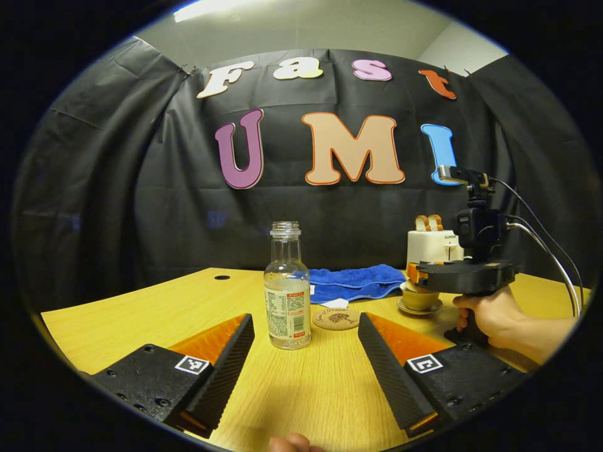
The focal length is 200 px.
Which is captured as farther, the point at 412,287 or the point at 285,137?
the point at 285,137

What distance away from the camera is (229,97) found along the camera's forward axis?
0.678 metres

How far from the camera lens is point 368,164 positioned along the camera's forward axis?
619 millimetres

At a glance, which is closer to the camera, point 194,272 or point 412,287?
point 412,287

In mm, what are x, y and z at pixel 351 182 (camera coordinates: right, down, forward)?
(163, -160, 629)

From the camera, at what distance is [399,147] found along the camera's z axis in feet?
2.002

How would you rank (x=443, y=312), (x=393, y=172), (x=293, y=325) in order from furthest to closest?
(x=393, y=172)
(x=443, y=312)
(x=293, y=325)

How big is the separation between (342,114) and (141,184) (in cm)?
89.4

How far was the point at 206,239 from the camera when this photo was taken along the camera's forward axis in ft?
2.315

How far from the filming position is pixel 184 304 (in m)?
0.372

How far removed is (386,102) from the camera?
60.5 centimetres

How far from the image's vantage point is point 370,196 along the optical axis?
2.053 feet

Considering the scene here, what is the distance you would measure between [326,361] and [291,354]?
0.163 ft

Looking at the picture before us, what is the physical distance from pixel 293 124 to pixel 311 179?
0.815 ft

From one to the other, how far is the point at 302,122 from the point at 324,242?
1.613 ft

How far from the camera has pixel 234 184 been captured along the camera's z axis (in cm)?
68.2

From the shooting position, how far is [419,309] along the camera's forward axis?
11.18 inches

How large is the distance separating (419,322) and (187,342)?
345 mm

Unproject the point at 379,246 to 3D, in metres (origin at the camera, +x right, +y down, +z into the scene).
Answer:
(0.261, 0.078, 0.638)

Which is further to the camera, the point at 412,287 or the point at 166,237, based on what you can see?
the point at 166,237

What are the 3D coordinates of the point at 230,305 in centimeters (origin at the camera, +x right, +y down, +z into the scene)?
(-15.6, 19.8, 39.2)

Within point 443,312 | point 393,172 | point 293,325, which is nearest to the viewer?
point 293,325

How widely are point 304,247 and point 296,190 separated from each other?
8.67 inches
